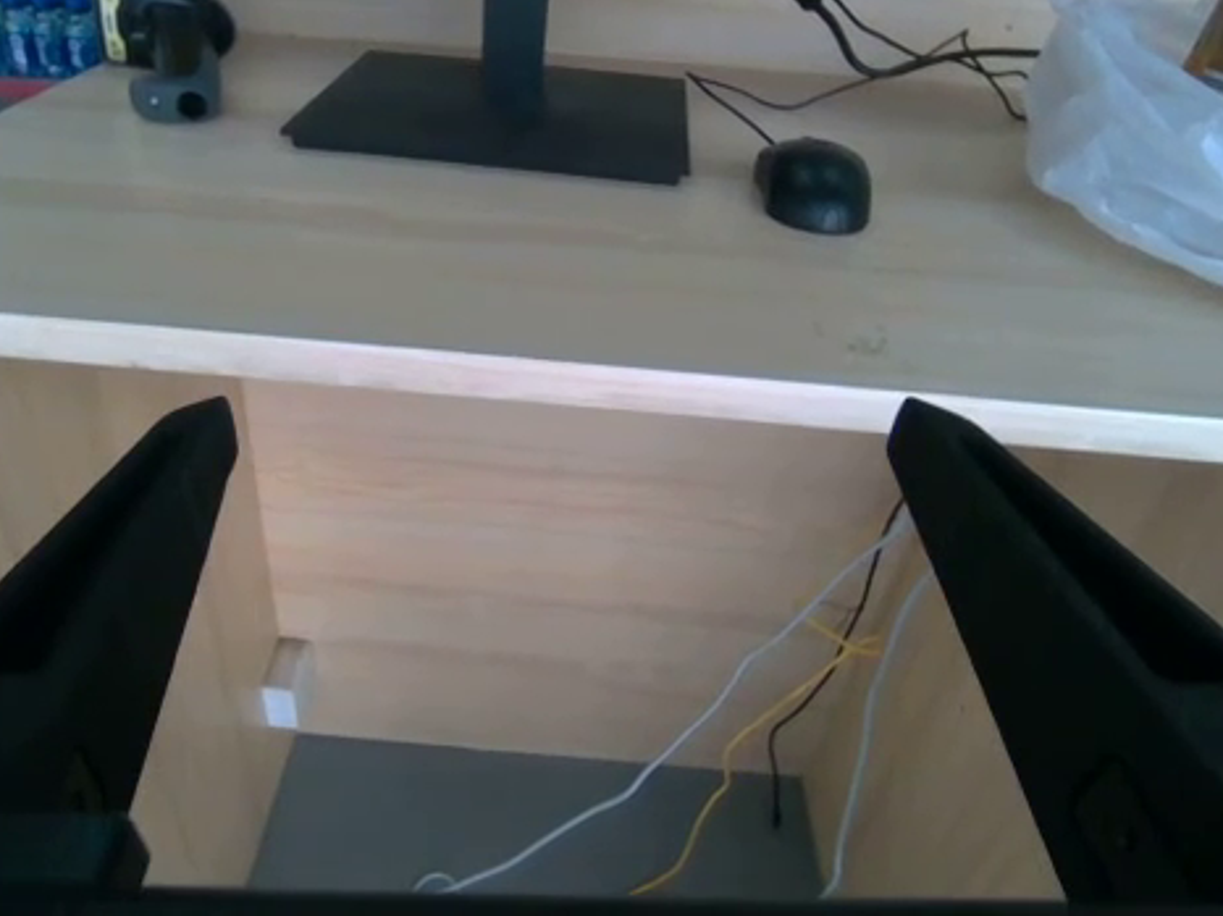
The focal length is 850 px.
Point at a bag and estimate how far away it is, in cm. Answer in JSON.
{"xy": [1203, 190], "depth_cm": 36.9}
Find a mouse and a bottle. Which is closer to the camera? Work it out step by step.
Mouse: pixel (812, 171), depth ≈ 41.0 cm
Bottle: pixel (19, 11), depth ≈ 150.7 cm
Compare the depths: 41.0 < 150.7
Closer to the camera: mouse
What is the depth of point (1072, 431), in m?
0.288
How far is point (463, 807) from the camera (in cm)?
111.2
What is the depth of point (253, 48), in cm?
61.0
